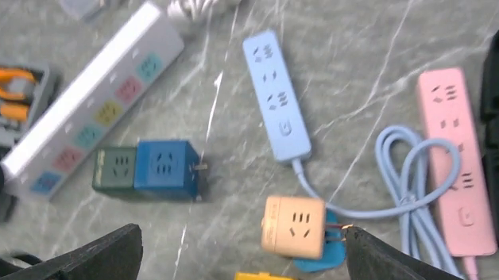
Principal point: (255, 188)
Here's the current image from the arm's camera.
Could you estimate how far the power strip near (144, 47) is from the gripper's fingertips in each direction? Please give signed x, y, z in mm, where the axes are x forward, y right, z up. 286, -135, 199
